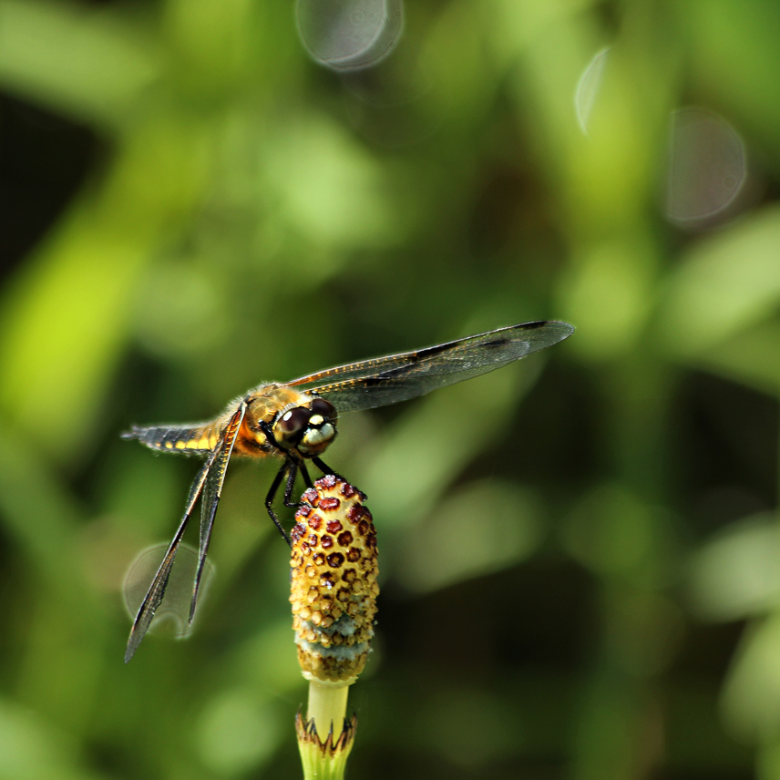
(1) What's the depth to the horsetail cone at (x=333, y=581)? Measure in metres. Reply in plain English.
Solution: In this image, the depth of the horsetail cone at (x=333, y=581) is roughly 0.14 m.
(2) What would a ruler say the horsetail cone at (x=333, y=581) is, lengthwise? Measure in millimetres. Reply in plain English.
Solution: The real-world length of the horsetail cone at (x=333, y=581) comes to approximately 21 mm.
